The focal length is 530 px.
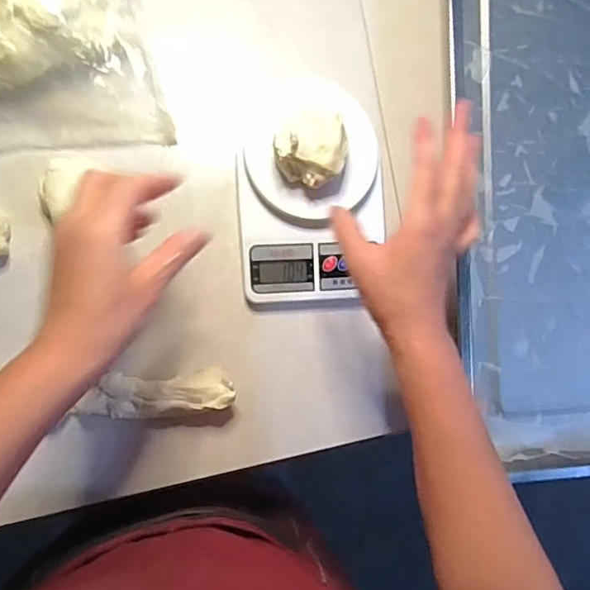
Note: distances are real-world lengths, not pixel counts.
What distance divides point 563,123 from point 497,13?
13.2cm

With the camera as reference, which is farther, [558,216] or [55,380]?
[558,216]

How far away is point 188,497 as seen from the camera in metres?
0.680

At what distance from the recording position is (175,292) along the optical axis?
0.504 m

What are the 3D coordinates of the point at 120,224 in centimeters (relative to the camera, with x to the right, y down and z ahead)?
(-11.0, -4.2, 35.0)

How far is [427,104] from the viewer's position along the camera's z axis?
0.535 meters

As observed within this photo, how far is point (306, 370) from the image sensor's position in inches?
20.27

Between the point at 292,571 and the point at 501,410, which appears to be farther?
the point at 501,410

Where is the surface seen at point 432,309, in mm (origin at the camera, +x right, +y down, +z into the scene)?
(99, 12, 374)

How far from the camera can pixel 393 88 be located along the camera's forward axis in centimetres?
54.0

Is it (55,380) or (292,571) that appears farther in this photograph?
(292,571)

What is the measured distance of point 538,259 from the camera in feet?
1.815

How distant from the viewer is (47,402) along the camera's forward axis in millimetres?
312

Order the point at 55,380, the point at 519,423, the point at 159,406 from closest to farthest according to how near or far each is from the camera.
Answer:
the point at 55,380
the point at 159,406
the point at 519,423

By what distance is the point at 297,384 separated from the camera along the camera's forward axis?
0.514m

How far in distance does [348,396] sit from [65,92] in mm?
369

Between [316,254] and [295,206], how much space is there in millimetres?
50

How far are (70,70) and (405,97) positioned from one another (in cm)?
30.3

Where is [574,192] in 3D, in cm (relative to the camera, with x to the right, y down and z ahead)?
(30.0, -10.6, 56.3)

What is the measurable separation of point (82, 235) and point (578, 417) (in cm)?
51.0

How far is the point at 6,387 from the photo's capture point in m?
0.306

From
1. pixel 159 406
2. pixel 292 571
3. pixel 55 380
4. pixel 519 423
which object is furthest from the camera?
pixel 519 423

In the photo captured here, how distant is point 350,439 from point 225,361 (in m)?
0.146
